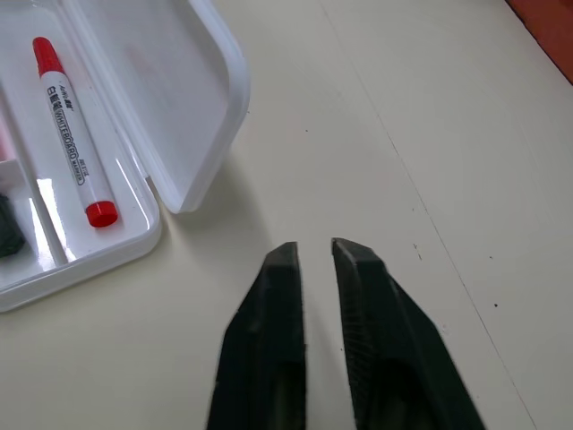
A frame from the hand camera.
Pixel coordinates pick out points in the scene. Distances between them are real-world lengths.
The distance separating the spot at (339, 119) and the spot at (187, 262) is roughly 15.2cm.
Taking depth into account, the spot at (40, 311) and the spot at (343, 129) are 20.6cm apart.
When the spot at (40, 311) and the spot at (343, 129) are compared by distance to the camera, the closer is the spot at (40, 311).
The nearer to the camera, of the spot at (187, 262) and the spot at (79, 68), is the spot at (187, 262).
